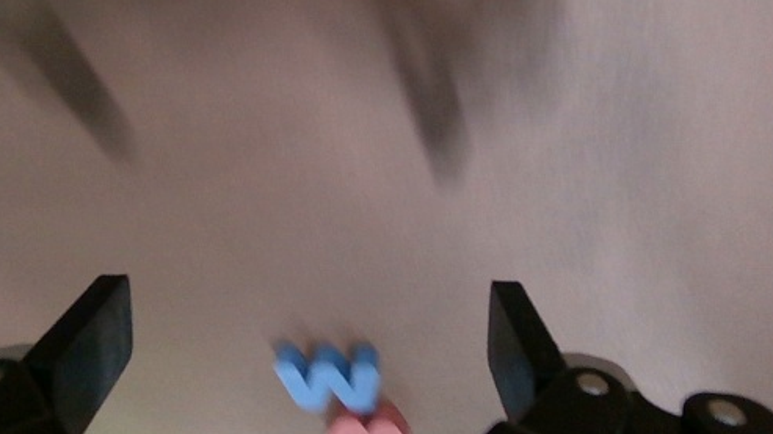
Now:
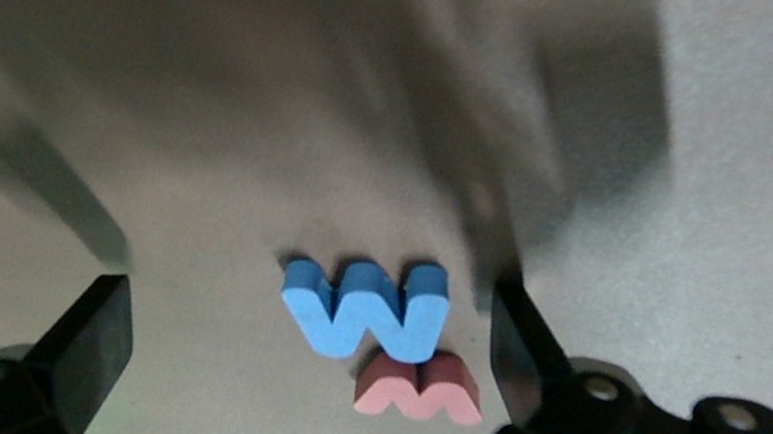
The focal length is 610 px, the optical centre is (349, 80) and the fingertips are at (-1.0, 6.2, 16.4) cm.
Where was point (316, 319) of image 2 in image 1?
[296, 382]
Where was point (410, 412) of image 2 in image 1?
out of view
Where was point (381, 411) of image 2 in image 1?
out of view
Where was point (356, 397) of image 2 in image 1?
out of view
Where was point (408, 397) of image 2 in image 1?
out of view
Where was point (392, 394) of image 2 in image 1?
[350, 432]
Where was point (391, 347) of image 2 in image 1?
[346, 400]
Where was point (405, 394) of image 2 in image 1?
[359, 432]
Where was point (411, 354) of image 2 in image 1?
[360, 404]
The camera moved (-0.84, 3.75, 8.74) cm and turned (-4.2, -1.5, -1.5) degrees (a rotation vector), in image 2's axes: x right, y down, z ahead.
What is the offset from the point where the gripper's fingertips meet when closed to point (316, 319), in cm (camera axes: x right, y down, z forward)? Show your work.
Same point in image 1: (296, 382)
Lens distortion: small
Without the rotation = (296, 382) rotated by (4.2, 1.5, 1.5) degrees = (306, 326)
Shift in x = 306 − 316 = -10 px
Pixels from centre = 306 − 349 = -43 px
Depth = (focal length × move right − pixels from centre × move ahead) ÷ shift = (610 × (-0.84) − (-43) × 8.74) ÷ (-10) = (-512.4 − (-375.82)) ÷ (-10) = -136.58 ÷ (-10) = 13.7 cm
Right of the camera = (x − centre x) × depth ÷ focal length = (316 − 349) × 13.7 ÷ 610 = -0.7 cm
Down from the camera = (y − centre y) × depth ÷ focal length = (319 − 80) × 13.7 ÷ 610 = 5.4 cm
Offset = (right, down, depth) − fingertips = (-0.7, 5.4, 13.7) − (-1.0, 6.2, 16.4) = (0.3, -0.8, -2.7) cm
Between the fingers? maybe
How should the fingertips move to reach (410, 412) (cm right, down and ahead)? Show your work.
Same point in image 1: out of view, so can't triangulate
Estimated depth ≈ 16.5 cm
Right of the camera = (x − centre x) × depth ÷ focal length = (410 − 349) × 16.5 ÷ 610 = 1.6 cm
Down from the camera = (y − centre y) × depth ÷ focal length = (412 − 80) × 16.5 ÷ 610 = 9.0 cm
Offset = (right, down, depth) − fingertips = (1.6, 9.0, 16.5) − (-1.0, 6.2, 16.4) = (2.6, 2.8, 0.1) cm
Between the fingers? no
